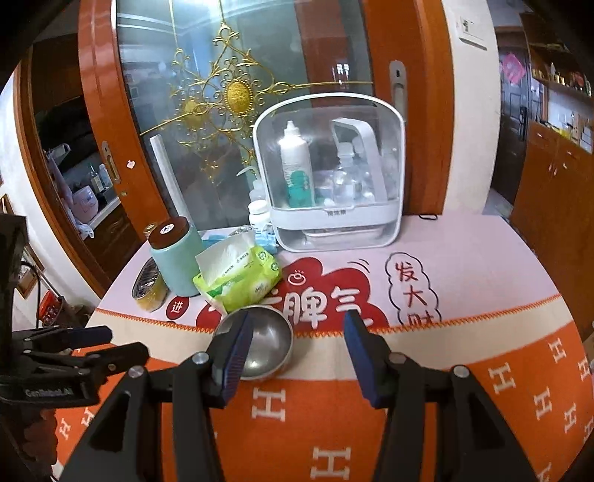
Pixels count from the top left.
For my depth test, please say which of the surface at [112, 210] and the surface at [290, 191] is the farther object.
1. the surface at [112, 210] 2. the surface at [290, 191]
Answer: 1. the surface at [112, 210]
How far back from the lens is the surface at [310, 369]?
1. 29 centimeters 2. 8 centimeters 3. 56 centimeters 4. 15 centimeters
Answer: 1. 29 centimeters
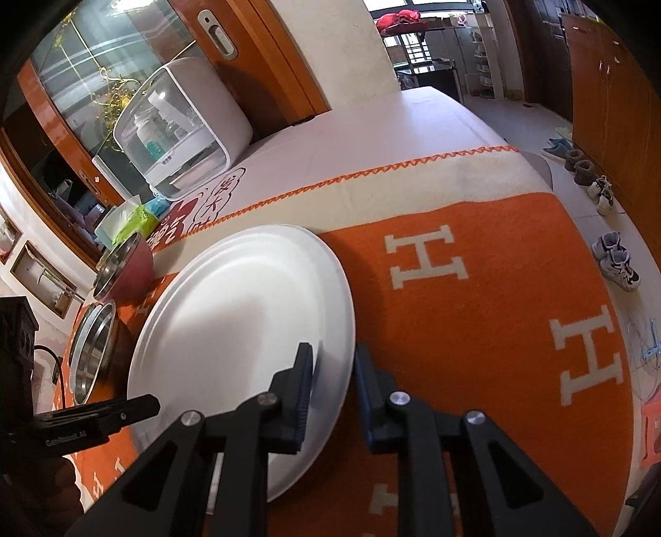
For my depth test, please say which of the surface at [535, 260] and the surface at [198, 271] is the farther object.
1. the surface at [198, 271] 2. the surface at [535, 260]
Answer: 1. the surface at [198, 271]
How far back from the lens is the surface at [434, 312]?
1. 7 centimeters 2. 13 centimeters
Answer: 2. 13 centimeters
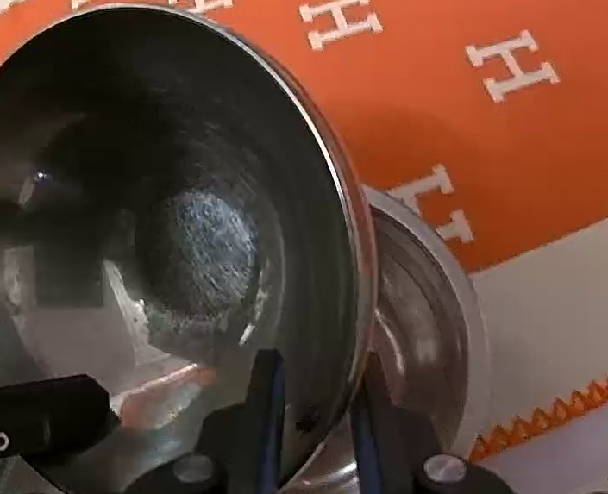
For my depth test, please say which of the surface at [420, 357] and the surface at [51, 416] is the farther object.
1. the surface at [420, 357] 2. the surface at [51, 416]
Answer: 1. the surface at [420, 357]
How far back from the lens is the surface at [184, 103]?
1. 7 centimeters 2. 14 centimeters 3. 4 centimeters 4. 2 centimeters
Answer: 2. 14 centimeters
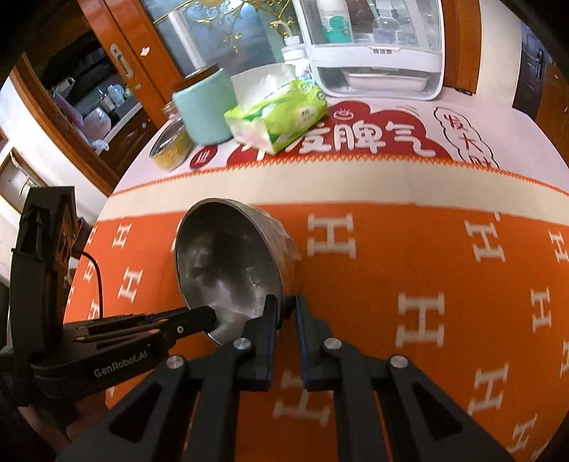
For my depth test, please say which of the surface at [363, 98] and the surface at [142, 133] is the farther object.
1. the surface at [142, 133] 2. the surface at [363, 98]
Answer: 1. the surface at [142, 133]
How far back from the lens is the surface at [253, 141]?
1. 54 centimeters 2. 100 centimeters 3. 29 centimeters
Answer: 3. 29 centimeters
